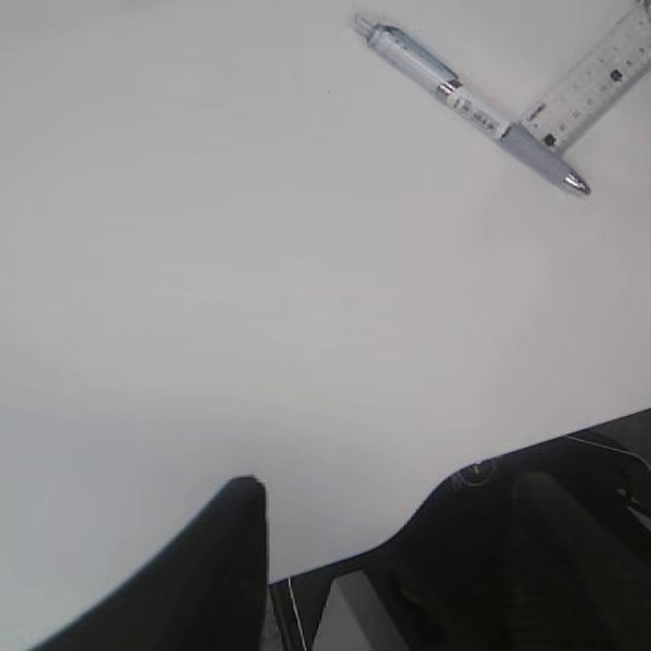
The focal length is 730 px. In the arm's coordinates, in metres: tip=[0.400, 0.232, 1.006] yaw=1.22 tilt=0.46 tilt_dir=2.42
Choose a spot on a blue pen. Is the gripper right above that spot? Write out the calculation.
Blue pen: pixel (472, 108)
Where the gripper would land: (295, 430)
Offset right in the image ~ 0.087 m
Offset up in the image ~ 0.163 m
Image right, in the arm's axes = (cos(yaw), sin(yaw)) = (cos(1.22), sin(1.22)) = (0.344, 0.939)
Image up, in the arm's axes = (-sin(yaw), cos(yaw)) = (-0.939, 0.344)
Move = offset right * image right + offset up * image up = 0.087 * (0.344, 0.939) + 0.163 * (-0.939, 0.344) = (-0.123, 0.138) m
Target = tip + move = (0.400, 0.232) + (-0.123, 0.138) = (0.277, 0.370) m
Length of the move = sqrt((-0.123)**2 + 0.138**2) = 0.185 m
Lined up (within 0.02 m)? 0.185 >= 0.02, so no
